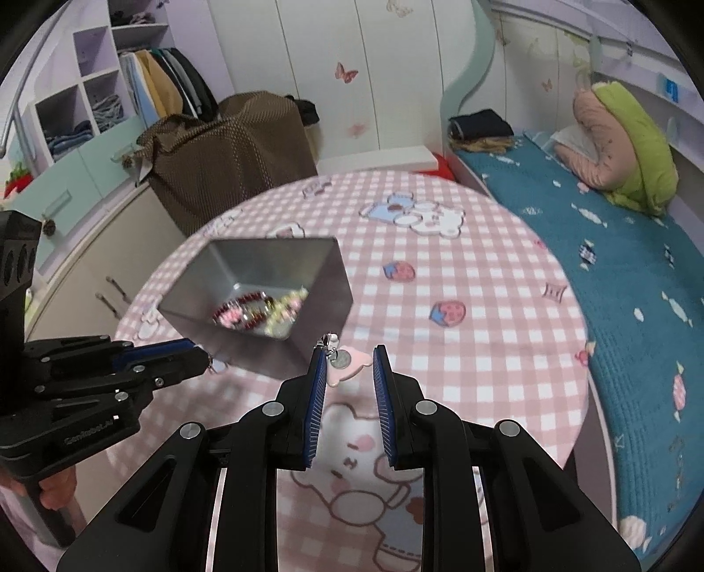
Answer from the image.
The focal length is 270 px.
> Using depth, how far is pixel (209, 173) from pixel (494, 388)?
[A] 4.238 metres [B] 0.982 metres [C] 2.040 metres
B
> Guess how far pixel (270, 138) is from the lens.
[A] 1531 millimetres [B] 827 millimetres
B
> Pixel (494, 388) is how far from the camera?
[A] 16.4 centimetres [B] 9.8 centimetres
A
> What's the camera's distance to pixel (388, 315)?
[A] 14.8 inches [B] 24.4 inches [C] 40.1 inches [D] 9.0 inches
D
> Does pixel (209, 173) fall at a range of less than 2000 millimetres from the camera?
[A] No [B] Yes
B
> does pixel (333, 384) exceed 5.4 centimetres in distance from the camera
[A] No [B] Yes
B
